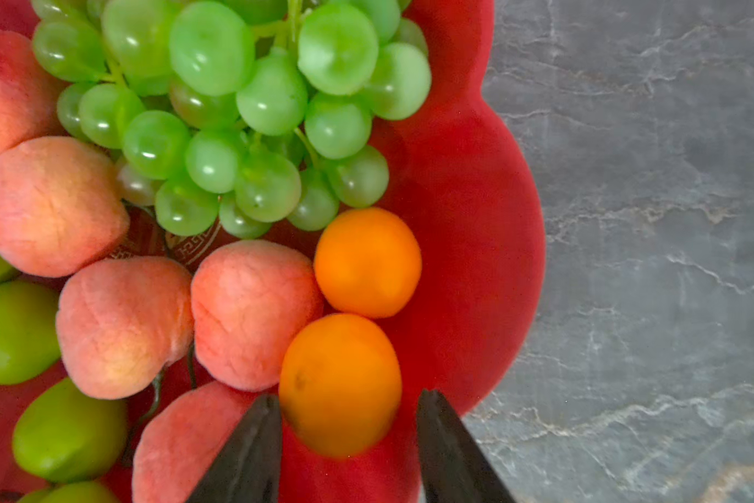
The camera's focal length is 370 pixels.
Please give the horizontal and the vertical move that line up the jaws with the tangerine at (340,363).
0.2 centimeters left, 1.5 centimeters up
